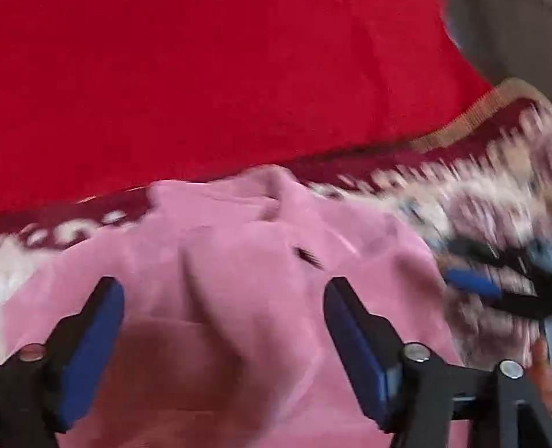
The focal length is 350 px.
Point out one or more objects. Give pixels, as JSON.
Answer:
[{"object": "pink corduroy jacket", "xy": [223, 313]}, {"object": "floral blanket", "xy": [528, 163]}]

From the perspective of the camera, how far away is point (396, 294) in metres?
0.297

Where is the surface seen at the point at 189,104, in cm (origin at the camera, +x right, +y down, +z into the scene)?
(-11.6, -16.3, 45.0)

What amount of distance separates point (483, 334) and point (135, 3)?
59.3 centimetres

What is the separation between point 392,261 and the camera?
12.28 inches

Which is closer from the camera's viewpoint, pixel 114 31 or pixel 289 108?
pixel 114 31

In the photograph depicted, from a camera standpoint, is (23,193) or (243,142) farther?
(243,142)

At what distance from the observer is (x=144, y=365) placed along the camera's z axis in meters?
0.233

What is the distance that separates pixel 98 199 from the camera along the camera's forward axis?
1.269 ft

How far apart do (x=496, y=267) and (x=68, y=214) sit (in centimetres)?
45.2

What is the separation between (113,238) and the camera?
303 millimetres

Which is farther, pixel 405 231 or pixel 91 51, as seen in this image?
pixel 91 51

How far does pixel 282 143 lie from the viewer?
1.655 feet

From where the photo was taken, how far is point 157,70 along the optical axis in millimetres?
425

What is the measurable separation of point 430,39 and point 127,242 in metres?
0.676

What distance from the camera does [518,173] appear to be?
555 mm

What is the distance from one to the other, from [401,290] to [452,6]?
799 millimetres

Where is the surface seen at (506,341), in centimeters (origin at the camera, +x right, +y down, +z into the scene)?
(24.9, 12.8, 30.2)
